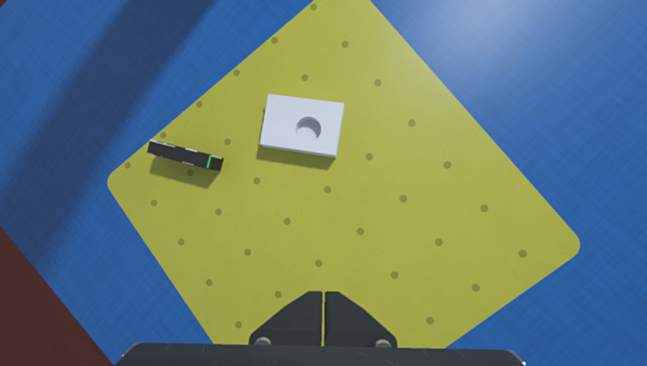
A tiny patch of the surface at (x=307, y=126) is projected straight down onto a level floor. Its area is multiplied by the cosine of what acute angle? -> 0°
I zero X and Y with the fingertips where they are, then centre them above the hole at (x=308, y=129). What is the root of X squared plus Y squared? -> 10.5cm
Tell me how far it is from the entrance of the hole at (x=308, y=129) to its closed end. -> 0.8cm
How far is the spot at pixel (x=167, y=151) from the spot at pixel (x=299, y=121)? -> 11.4cm
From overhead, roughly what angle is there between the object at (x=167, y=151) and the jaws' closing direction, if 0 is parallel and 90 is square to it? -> 13°
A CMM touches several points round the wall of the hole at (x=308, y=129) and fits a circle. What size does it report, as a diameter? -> 2.1cm
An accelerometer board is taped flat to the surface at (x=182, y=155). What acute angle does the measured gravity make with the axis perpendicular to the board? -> 0°
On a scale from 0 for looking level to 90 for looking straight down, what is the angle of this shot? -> 83°
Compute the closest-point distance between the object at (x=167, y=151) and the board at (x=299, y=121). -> 3.9cm
